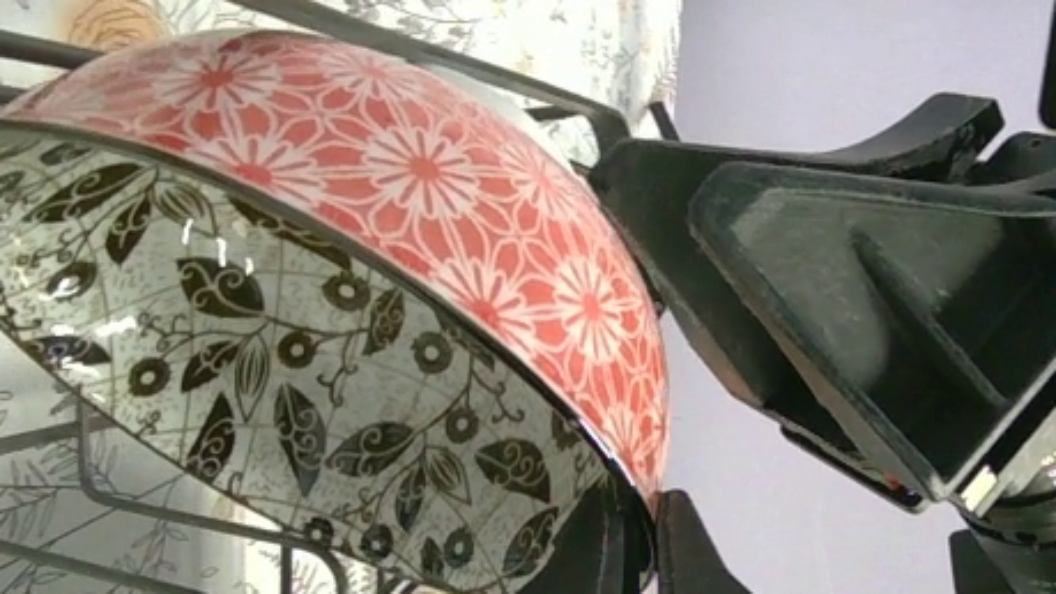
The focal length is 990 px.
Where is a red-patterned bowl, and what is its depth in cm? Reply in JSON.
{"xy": [371, 337], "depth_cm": 18.7}
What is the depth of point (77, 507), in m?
0.25
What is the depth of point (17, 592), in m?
0.23
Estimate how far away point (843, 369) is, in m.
0.19
